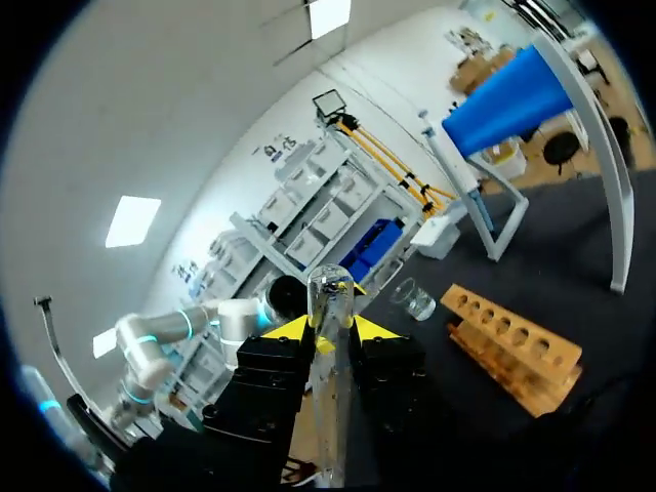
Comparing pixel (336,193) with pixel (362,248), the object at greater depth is pixel (362,248).
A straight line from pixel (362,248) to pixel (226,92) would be 210 centimeters long.
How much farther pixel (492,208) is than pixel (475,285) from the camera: 10 centimeters.
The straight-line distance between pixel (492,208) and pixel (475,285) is 24 centimeters.
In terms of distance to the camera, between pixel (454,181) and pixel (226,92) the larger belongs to pixel (226,92).
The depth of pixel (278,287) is 36 centimeters.
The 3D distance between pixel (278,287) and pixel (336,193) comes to 150 centimeters.
